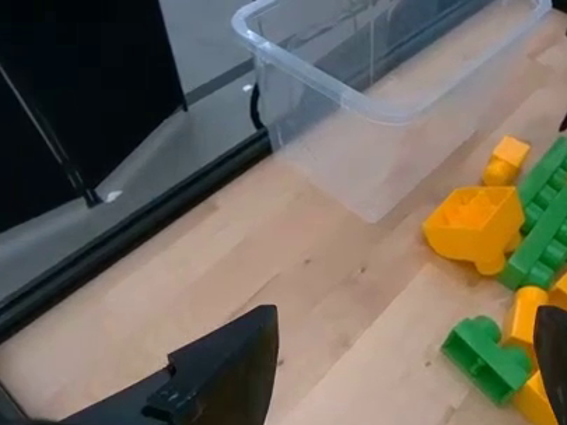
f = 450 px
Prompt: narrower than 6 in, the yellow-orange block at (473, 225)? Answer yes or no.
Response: Yes

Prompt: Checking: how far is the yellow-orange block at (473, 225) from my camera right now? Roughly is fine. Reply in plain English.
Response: The depth is 15 in.

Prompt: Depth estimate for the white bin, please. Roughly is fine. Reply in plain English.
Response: About 22 in.

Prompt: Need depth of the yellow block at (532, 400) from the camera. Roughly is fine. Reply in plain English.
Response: 13 in.

